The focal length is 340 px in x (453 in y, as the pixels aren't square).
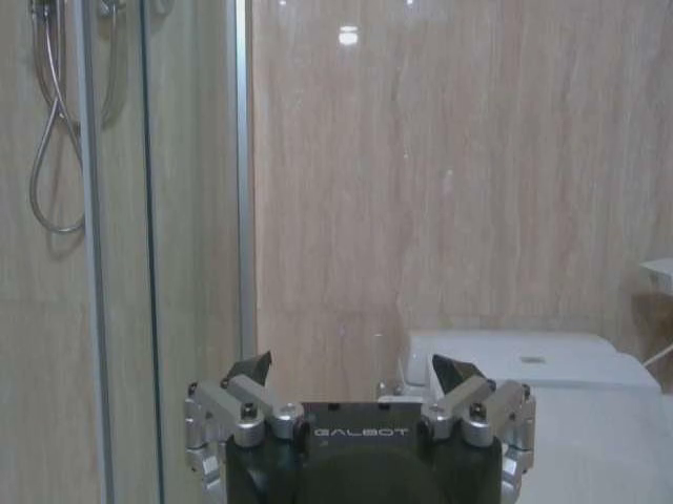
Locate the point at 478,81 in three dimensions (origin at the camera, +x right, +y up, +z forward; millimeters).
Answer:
(324, 308, 786)

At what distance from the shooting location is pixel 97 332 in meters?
0.481

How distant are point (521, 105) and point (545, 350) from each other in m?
0.429

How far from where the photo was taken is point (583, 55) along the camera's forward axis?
0.773 meters

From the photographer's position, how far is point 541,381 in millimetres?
553

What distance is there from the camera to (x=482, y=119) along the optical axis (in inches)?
31.20

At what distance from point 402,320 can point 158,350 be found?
538 mm

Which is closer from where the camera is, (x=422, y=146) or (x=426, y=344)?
(x=426, y=344)

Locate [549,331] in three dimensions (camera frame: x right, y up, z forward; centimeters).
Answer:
(51.2, -13.5, 82.4)

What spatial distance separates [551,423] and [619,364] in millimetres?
206

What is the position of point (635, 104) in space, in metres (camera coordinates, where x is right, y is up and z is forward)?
(0.680, 0.265, 0.774)

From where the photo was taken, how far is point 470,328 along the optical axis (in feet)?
2.735

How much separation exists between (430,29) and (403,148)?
21.2cm

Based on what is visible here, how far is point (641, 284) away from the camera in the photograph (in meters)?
0.803

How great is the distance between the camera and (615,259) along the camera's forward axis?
801mm

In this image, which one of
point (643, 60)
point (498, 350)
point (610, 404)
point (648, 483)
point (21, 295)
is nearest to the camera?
point (648, 483)

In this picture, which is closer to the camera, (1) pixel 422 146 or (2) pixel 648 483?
(2) pixel 648 483

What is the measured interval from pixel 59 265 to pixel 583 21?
1.347 metres

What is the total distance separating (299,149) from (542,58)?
0.586 meters

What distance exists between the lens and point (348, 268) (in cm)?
83.8

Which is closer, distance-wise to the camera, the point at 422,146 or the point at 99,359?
the point at 99,359

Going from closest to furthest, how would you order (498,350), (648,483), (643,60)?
(648,483)
(498,350)
(643,60)

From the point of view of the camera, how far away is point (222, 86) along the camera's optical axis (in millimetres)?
761
